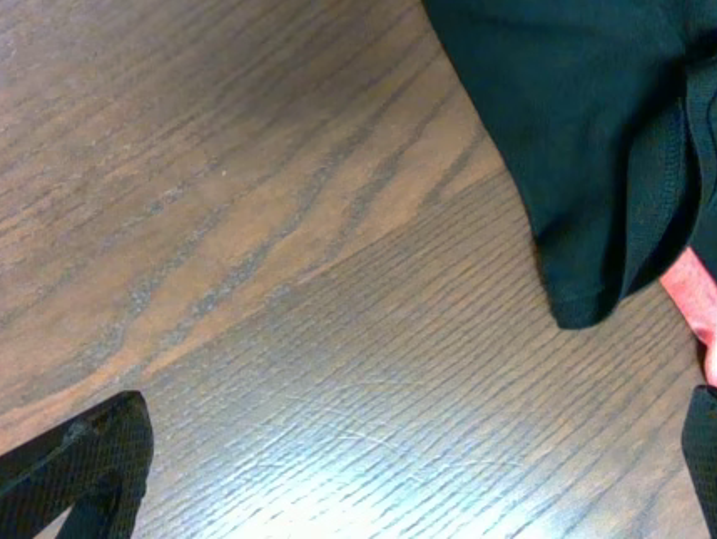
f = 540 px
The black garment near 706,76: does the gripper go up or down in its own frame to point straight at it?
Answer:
Go up.
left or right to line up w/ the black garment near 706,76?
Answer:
Hmm, right.
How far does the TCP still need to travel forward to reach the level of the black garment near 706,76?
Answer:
17.2 centimetres from the fingertips.
